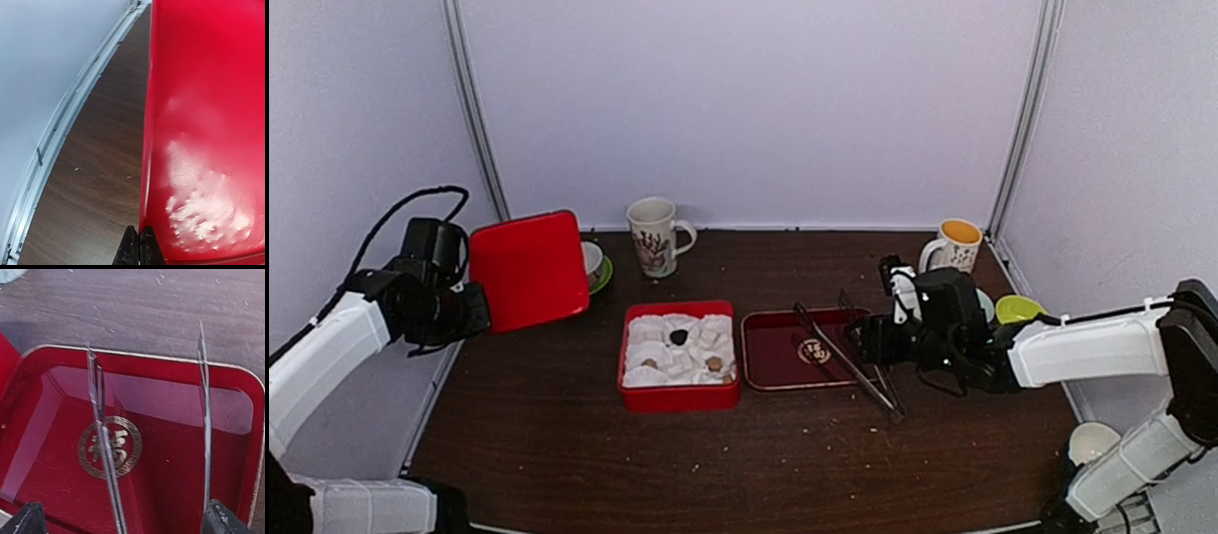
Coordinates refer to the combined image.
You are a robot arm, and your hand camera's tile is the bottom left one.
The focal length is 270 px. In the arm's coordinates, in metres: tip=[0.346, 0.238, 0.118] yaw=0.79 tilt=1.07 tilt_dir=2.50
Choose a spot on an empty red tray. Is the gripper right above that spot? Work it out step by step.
Empty red tray: at (254, 444)
Going straight down, the gripper lands at: (159, 528)
Gap right in the image ≈ 0.078 m
Gap up in the image ≈ 0.052 m
Image right, in the arm's axes = (cos(yaw), sin(yaw)) = (cos(0.79), sin(0.79)) = (0.704, 0.710)
Image up, in the arm's axes = (-sin(yaw), cos(yaw)) = (-0.710, 0.704)
Move = gap right × image right + gap up × image up = 0.078 × (0.704, 0.710) + 0.052 × (-0.710, 0.704) = (0.018, 0.092) m
Target = tip + move = (0.346, 0.238) + (0.018, 0.092) = (0.364, 0.330) m
Length of the move = √(0.018² + 0.092²) = 0.094 m
Lined up (within 0.02 m)? 0.094 ≥ 0.02, so no
